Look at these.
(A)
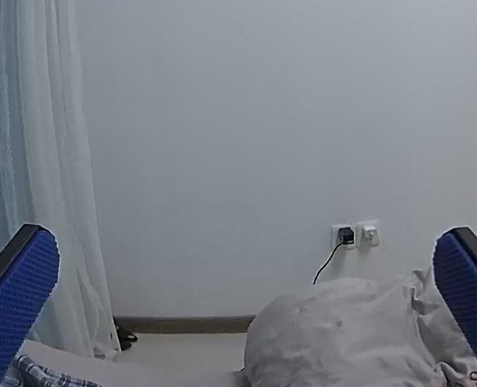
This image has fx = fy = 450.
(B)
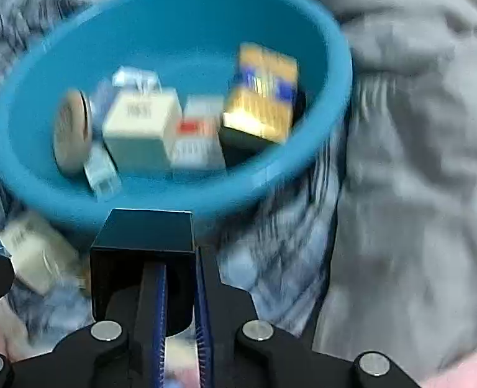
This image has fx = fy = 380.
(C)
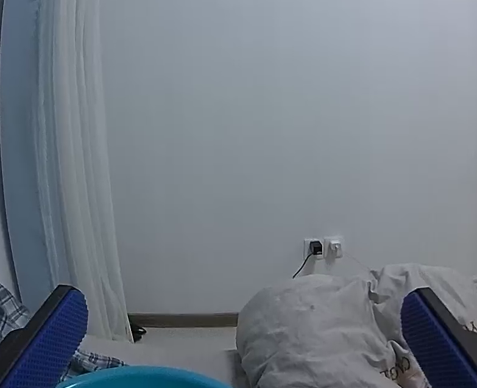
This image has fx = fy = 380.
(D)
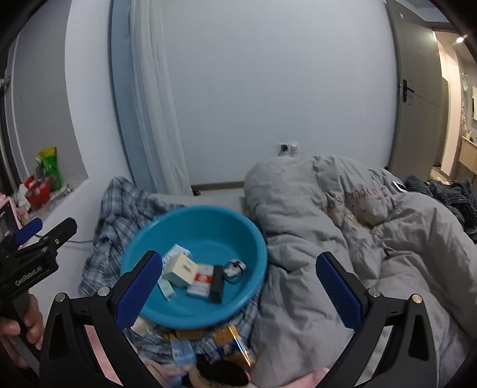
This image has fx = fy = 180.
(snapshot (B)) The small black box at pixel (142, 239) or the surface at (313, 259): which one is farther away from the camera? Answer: the surface at (313, 259)
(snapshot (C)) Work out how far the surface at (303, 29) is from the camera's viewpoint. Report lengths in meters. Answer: 1.39m
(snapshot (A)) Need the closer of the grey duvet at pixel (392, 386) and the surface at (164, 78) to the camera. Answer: the grey duvet at pixel (392, 386)
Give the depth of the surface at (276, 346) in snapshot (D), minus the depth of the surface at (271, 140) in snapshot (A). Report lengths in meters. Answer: -1.23m
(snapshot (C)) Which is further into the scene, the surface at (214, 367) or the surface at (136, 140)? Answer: the surface at (136, 140)
